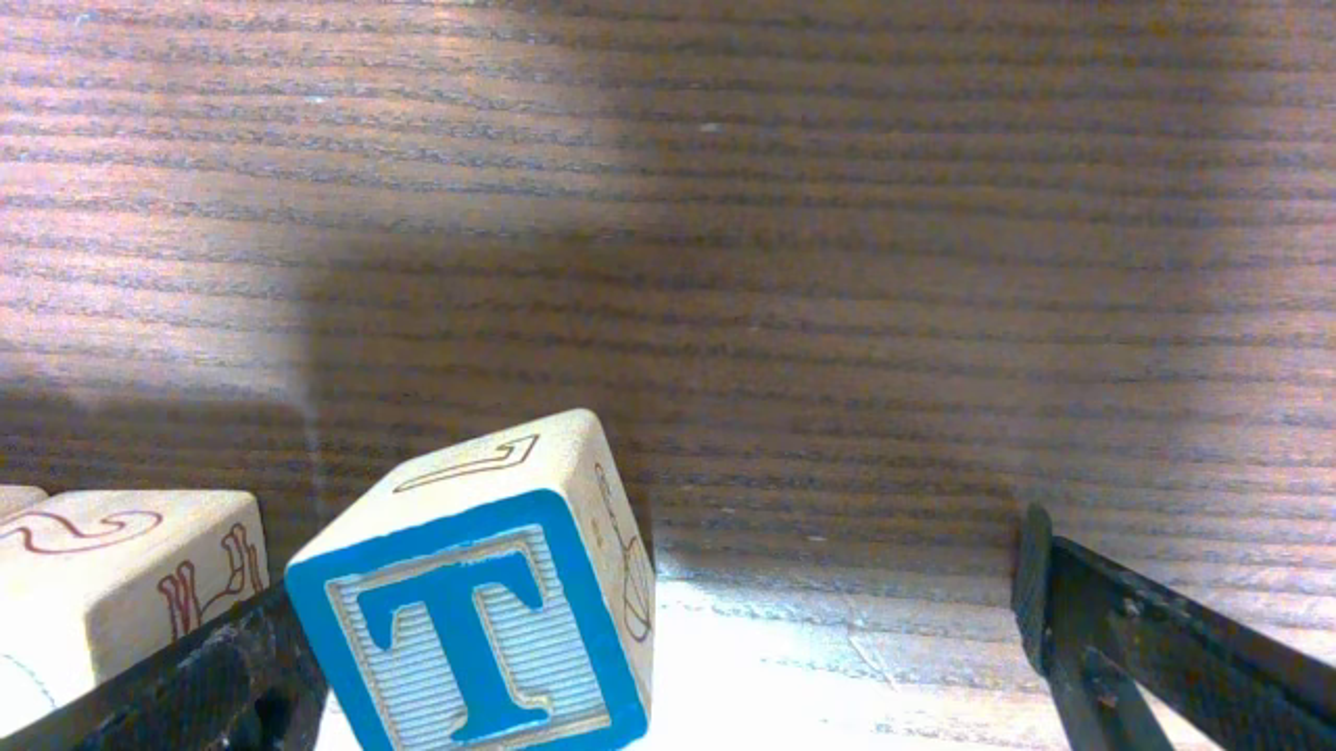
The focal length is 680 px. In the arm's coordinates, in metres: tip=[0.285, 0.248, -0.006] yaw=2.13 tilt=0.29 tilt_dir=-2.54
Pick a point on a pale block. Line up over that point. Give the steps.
Pale block: at (115, 574)
Going straight down, the gripper lands at: (660, 621)
Error right in the picture ≈ -0.059 m
Error up in the picture ≈ 0.016 m
Picture right, in the arm's axes = (cos(yaw), sin(yaw)) = (cos(2.13), sin(2.13)) = (-0.531, 0.848)
Picture up, in the arm's axes = (-sin(yaw), cos(yaw)) = (-0.848, -0.531)
Move = error right * picture right + error up * picture up = -0.059 * (-0.531, 0.848) + 0.016 * (-0.848, -0.531) = (0.018, -0.059) m
Target = tip + move = (0.285, 0.248) + (0.018, -0.059) = (0.303, 0.189) m
Length of the move = sqrt(0.018^2 + (-0.059)^2) = 0.062 m
Lined up before moving (within 0.02 m)? 0.062 >= 0.02, so no
